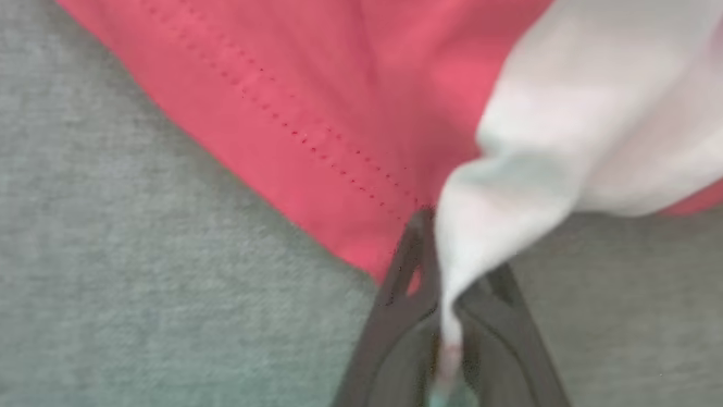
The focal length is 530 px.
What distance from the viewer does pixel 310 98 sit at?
0.105 m

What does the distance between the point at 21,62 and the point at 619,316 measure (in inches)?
5.02

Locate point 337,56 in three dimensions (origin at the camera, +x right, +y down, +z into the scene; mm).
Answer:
(-4, -28, 103)

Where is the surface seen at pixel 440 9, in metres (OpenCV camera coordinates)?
(0.013, -0.031, 0.083)

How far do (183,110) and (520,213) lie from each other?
0.065m

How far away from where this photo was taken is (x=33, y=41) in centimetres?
11.3

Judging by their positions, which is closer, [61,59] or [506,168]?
[506,168]

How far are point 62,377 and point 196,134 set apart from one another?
4.6cm

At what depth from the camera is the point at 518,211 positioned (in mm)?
87

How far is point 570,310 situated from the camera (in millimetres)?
101

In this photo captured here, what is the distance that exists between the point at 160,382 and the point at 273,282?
0.024 metres

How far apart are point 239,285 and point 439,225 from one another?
37 millimetres

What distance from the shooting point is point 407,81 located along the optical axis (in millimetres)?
88

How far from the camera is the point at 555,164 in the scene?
84 millimetres

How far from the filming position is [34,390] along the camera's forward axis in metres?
0.094

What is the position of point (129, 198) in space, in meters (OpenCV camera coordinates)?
(-0.041, -0.001, 0.104)

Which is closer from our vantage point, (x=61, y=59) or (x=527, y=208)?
(x=527, y=208)

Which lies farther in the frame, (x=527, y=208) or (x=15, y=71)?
(x=15, y=71)

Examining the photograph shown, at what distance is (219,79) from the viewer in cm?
10.5

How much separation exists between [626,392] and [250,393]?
69 millimetres

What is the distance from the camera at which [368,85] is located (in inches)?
4.05
